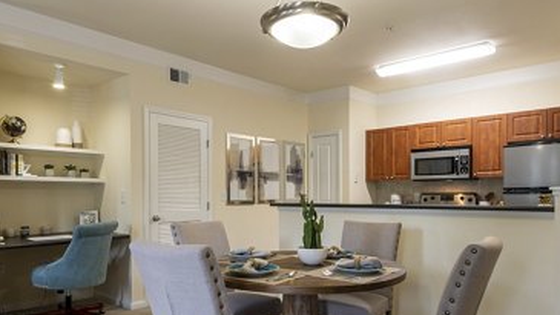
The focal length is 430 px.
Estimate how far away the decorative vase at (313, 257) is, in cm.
239.5
